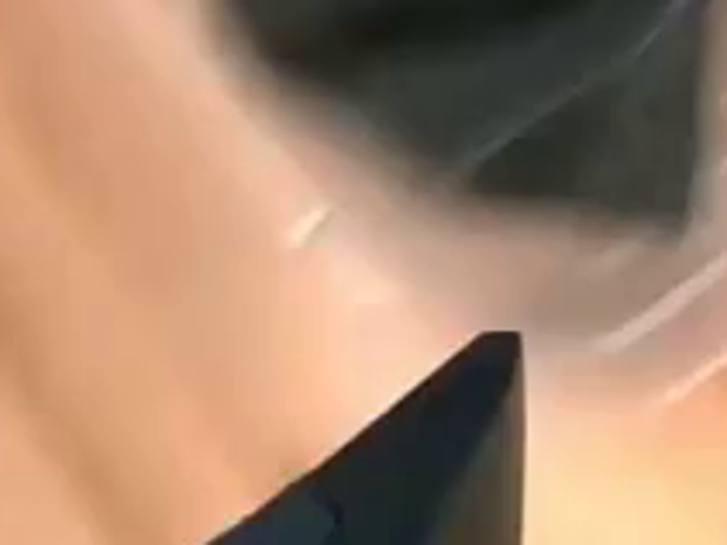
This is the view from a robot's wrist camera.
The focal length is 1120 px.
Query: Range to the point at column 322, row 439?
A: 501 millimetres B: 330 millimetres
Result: B
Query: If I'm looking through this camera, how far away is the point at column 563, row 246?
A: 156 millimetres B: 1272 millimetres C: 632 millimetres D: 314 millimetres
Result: D
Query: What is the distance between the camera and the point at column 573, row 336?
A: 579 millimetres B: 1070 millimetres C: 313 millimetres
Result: C
